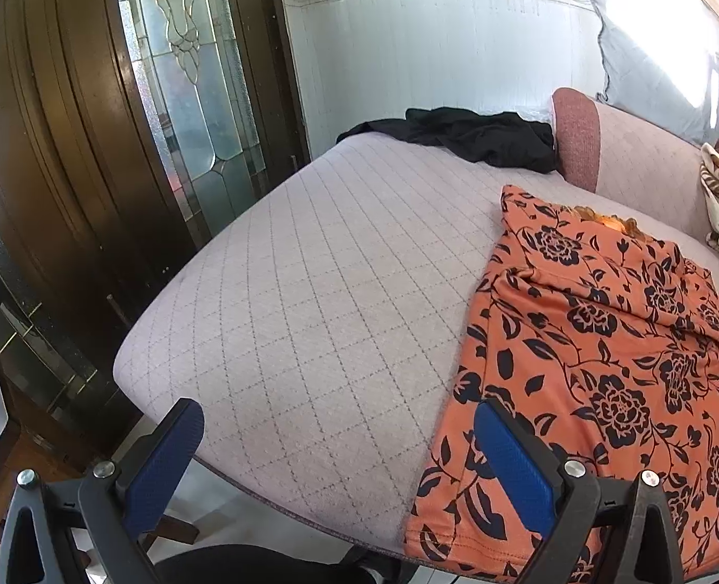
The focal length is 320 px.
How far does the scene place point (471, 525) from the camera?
15.6cm

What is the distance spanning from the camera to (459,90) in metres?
0.892

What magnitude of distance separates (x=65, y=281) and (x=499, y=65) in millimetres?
1318

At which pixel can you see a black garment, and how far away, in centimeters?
(479, 136), 56.9 centimeters

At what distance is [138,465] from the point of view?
58 mm

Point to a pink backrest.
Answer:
(624,153)

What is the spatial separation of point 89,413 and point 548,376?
35.91 inches

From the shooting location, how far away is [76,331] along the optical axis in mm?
497

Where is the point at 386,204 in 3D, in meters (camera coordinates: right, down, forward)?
(0.041, -0.130, 0.465)

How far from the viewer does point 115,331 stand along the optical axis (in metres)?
0.598

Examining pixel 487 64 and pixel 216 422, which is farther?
pixel 487 64

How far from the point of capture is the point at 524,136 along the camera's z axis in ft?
1.767

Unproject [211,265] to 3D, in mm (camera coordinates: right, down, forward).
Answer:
(-194, -36, 388)

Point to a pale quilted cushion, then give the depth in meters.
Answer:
(316, 304), 0.312 meters

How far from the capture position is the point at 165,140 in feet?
1.967

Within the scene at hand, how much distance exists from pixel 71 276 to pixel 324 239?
1.848 feet

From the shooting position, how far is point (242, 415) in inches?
9.42

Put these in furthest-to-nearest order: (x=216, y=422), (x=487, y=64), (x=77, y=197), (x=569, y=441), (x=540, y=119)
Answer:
(x=487, y=64) > (x=540, y=119) > (x=77, y=197) > (x=216, y=422) > (x=569, y=441)

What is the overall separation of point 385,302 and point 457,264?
0.342 ft
